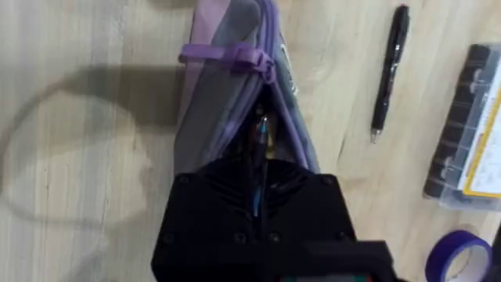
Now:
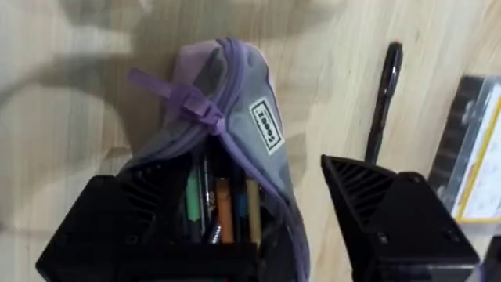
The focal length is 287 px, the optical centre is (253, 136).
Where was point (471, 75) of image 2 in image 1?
[480, 43]
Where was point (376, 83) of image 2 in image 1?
[383, 47]
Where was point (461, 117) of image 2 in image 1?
[469, 85]
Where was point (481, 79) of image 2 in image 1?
[490, 47]
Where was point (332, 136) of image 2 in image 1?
[338, 100]
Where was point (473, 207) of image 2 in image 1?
[481, 179]
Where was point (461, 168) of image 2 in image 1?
[468, 138]
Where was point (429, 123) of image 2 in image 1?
[436, 93]
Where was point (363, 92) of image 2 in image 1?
[370, 56]
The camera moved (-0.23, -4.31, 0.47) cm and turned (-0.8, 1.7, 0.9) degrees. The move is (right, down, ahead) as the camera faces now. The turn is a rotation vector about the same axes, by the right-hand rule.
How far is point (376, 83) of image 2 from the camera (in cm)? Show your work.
In image 1: (383, 47)
Lens distortion: small
Without the rotation = (383, 47) rotated by (0.8, -1.7, -0.9) degrees = (372, 42)
Parallax in y = 42 − 83 = -41 px
Pixels from centre = 42 − 136 = -94 px
Depth = (focal length × move down − pixels from centre × move ahead) ÷ parallax = (287 × (-4.31) − (-94) × 0.47) ÷ (-41) = (-1236.97 − (-44.18)) ÷ (-41) = -1192.79 ÷ (-41) = 29.1 cm
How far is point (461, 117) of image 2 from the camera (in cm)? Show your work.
In image 1: (469, 85)
Lens distortion: small
Without the rotation = (469, 85) rotated by (0.8, -1.7, -0.9) degrees = (456, 79)
Parallax in y = 79 − 117 = -38 px
Pixels from centre = 79 − 136 = -57 px
Depth = (focal length × move down − pixels from centre × move ahead) ÷ parallax = (287 × (-4.31) − (-57) × 0.47) ÷ (-38) = (-1236.97 − (-26.79)) ÷ (-38) = -1210.18 ÷ (-38) = 31.8 cm
